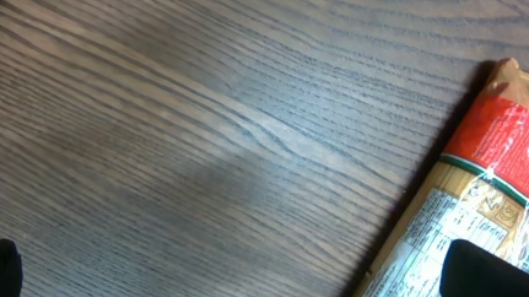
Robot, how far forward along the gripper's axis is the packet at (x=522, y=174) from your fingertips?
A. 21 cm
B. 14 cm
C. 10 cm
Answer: C
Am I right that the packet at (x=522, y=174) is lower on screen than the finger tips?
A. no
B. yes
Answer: A
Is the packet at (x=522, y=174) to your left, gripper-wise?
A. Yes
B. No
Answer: B
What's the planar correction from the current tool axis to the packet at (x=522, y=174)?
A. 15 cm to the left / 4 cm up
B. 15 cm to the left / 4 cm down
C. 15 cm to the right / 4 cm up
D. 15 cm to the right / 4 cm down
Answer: D
